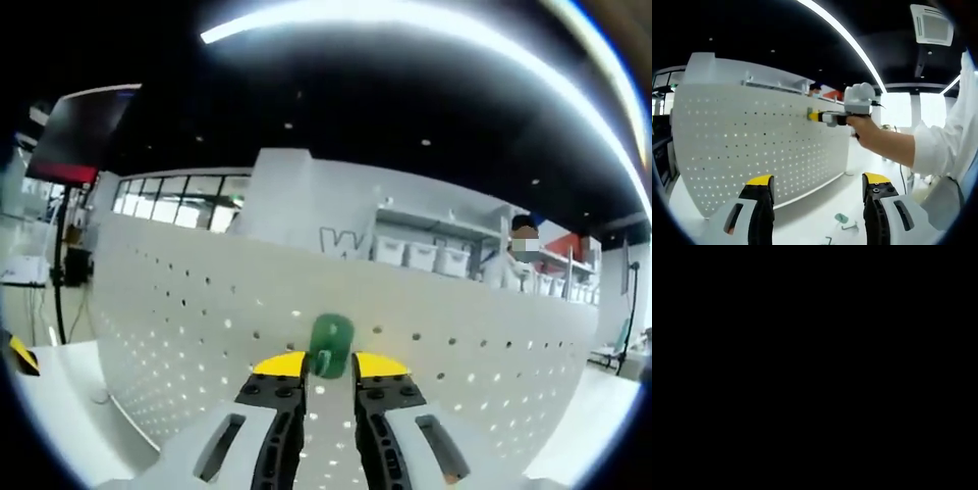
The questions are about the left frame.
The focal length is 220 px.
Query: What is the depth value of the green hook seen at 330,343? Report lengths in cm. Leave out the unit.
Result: 12.1
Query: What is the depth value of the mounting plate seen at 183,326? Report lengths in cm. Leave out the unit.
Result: 14.9
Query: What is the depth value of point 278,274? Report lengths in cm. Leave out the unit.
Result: 13.8
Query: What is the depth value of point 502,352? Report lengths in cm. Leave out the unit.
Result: 10.5
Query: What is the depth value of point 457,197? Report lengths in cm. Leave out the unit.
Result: 240.9
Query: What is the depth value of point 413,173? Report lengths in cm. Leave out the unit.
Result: 260.1
